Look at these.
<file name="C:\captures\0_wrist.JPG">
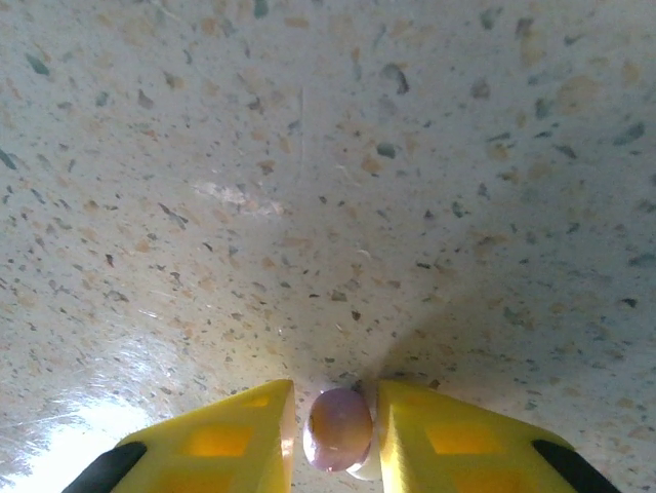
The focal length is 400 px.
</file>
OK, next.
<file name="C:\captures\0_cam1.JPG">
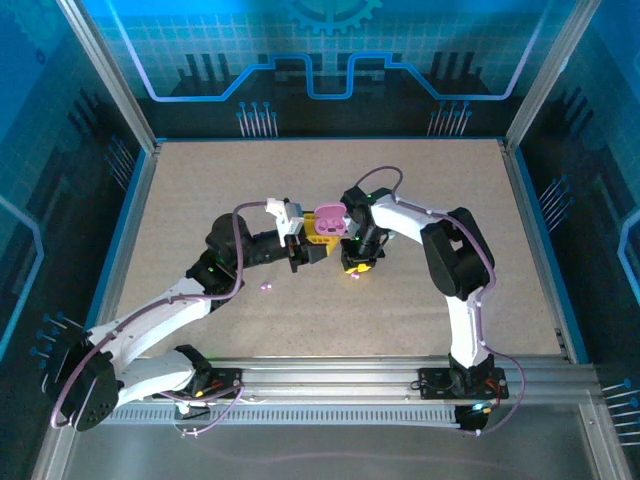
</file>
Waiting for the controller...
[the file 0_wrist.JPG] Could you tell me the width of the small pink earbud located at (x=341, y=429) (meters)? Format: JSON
{"estimate_m": 0.016}
